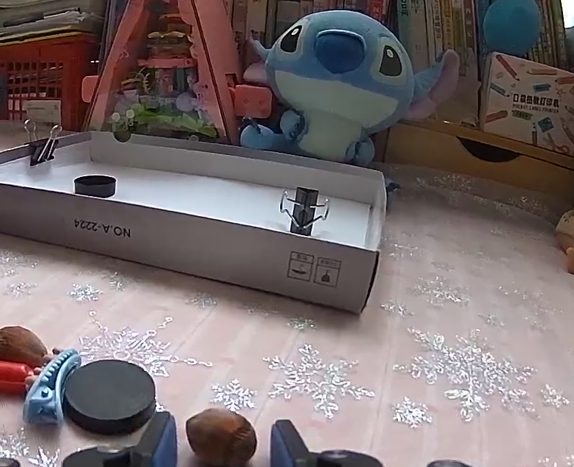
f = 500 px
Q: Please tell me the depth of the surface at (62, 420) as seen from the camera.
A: 15.4 centimetres.
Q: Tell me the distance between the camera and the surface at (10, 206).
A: 28.5 centimetres.
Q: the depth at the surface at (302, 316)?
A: 25.6 centimetres.
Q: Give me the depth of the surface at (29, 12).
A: 58.4 centimetres.
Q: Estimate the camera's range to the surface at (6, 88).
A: 63.8 centimetres.
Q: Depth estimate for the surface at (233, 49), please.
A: 55.9 centimetres.
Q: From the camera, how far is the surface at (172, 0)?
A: 48.4 centimetres.
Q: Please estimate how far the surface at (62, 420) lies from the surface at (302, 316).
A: 13.4 centimetres.
